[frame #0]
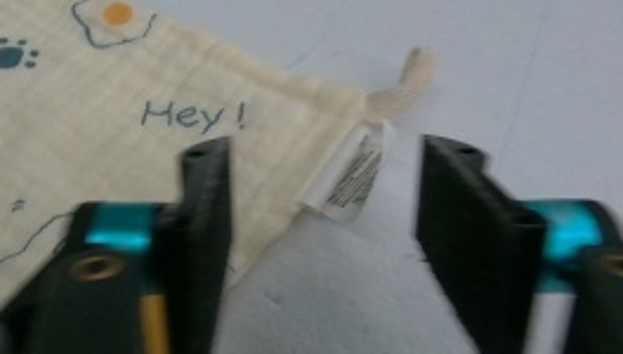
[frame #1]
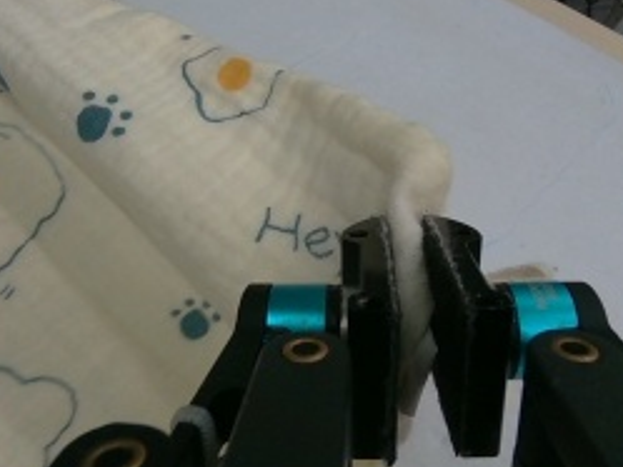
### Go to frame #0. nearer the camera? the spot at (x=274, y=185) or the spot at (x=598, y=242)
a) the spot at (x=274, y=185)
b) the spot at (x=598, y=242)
b)

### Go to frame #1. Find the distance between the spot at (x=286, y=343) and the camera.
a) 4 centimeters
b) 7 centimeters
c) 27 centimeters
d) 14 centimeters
b)

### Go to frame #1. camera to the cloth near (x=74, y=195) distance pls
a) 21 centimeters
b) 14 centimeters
a)

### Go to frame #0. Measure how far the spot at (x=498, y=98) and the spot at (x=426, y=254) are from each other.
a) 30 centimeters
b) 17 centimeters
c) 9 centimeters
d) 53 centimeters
c)

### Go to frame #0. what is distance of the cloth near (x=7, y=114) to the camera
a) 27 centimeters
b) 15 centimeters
b)

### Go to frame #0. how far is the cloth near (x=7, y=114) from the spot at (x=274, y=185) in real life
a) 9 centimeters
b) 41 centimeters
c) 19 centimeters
a)

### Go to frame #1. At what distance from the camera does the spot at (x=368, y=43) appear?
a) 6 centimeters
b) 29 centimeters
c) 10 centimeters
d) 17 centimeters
b)

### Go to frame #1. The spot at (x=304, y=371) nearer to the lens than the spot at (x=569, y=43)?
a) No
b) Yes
b)

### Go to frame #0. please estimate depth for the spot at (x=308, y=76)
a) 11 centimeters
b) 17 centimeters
b)

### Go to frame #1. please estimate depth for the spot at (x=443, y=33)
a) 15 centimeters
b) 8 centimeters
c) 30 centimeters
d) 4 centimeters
c)

